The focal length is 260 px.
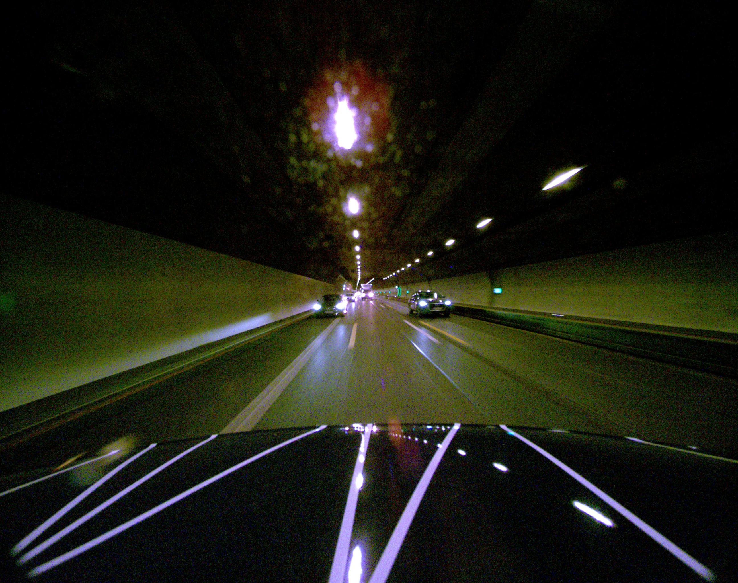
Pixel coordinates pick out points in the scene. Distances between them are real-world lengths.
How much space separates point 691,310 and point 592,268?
3.98m

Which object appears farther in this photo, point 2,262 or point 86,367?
point 86,367

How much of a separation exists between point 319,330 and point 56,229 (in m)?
8.33

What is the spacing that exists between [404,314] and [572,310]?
30.8ft

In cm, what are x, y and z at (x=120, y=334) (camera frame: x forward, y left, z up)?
(535, 516, -82)

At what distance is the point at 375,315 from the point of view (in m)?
18.1

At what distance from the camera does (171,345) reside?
6.57m

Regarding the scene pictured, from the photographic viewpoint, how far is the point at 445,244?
19.2m

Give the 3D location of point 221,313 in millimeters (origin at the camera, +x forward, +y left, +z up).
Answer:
(9168, 5289, -675)

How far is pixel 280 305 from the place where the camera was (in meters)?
15.7

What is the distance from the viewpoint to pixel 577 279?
12.9 m

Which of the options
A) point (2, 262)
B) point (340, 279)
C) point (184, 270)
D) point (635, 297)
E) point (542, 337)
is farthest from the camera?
point (340, 279)

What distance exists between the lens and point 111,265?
17.2ft

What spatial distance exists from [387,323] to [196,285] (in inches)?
330

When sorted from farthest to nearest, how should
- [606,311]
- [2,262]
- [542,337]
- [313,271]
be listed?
[313,271], [606,311], [542,337], [2,262]

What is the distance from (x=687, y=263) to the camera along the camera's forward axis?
334 inches

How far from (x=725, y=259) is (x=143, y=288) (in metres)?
15.8

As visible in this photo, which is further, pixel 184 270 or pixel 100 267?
pixel 184 270

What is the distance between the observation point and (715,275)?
25.8 ft

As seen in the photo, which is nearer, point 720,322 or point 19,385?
point 19,385

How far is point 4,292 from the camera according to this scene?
12.2 ft

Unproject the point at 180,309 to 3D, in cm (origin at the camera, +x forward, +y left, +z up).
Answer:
(722, 528, -42)

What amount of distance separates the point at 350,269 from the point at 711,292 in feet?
118
